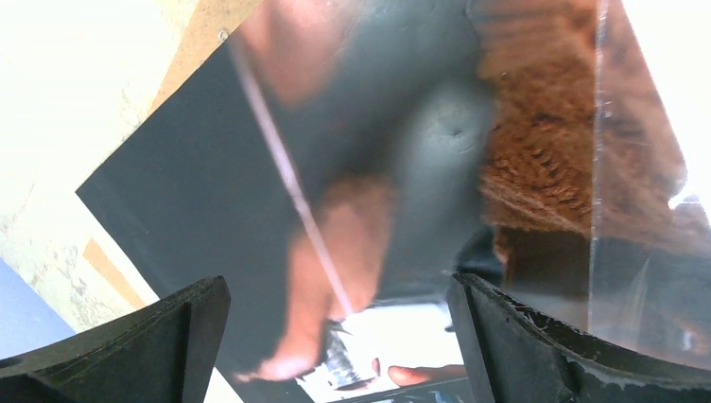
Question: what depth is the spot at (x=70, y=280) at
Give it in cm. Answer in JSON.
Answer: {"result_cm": 31.3}

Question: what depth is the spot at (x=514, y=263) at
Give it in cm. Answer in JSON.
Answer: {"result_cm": 13.8}

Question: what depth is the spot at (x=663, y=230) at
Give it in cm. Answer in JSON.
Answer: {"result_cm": 11.5}

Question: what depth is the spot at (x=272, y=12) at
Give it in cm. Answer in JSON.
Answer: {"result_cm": 13.8}

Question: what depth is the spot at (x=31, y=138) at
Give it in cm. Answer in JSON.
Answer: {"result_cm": 24.4}

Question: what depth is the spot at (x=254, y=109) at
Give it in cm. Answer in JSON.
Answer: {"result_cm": 15.9}

